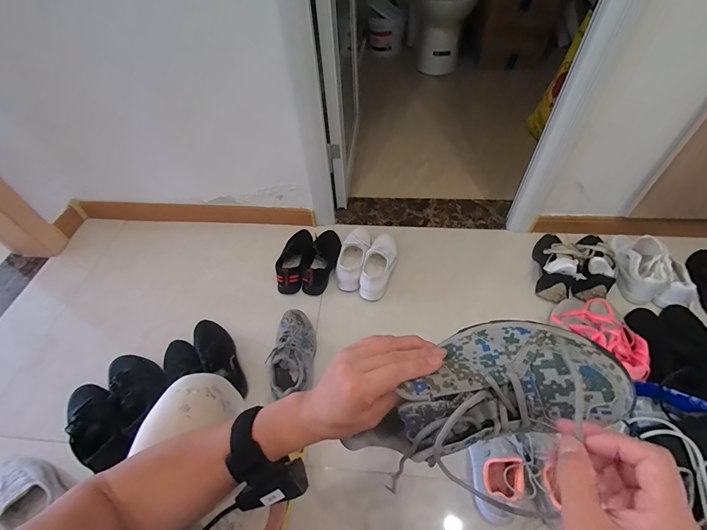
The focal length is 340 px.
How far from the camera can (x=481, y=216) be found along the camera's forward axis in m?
1.267

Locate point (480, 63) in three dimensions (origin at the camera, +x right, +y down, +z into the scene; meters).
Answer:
(0.806, -1.280, 2.149)

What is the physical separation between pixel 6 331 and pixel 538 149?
169.7 centimetres

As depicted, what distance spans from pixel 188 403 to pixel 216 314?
717 millimetres

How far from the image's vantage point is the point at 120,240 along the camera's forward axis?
135.9 cm

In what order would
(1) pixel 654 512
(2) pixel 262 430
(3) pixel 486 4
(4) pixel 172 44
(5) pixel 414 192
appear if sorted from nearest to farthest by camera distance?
(1) pixel 654 512 < (2) pixel 262 430 < (4) pixel 172 44 < (5) pixel 414 192 < (3) pixel 486 4

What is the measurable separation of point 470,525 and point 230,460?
2.013 feet

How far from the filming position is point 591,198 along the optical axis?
1057mm

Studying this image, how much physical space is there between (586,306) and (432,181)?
0.793 metres

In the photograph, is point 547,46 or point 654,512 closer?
point 654,512

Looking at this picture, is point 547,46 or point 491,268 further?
point 547,46

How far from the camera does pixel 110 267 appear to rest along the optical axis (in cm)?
118.9

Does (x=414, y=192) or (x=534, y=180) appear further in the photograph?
(x=414, y=192)

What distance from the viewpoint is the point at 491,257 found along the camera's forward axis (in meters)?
1.147

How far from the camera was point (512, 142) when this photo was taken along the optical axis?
1.747 metres

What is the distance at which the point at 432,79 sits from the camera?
2.163 m

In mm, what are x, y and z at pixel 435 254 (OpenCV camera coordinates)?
(283, -36, 1180)

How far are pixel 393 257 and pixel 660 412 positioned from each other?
2.461 ft

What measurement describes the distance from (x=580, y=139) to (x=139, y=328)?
1.389m

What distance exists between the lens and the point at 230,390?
0.440 m

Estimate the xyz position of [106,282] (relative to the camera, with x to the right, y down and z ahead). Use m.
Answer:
(-0.821, 0.057, 1.132)

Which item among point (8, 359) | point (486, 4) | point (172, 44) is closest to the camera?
point (172, 44)

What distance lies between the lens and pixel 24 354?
1.016 meters
